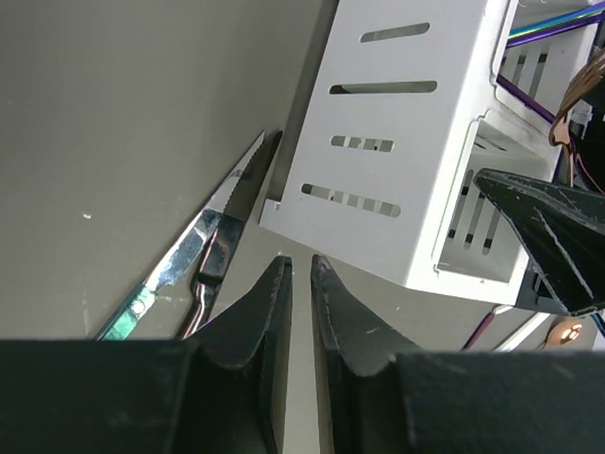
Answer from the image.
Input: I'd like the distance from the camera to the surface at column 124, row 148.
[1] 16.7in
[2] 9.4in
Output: 2
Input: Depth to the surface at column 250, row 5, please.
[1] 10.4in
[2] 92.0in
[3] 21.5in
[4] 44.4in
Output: 1
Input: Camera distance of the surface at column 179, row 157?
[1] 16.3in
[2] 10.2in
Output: 2
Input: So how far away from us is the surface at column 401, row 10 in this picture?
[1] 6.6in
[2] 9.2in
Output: 2
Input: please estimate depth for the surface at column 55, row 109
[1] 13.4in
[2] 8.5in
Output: 2
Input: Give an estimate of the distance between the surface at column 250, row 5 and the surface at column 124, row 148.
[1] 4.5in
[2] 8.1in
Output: 1
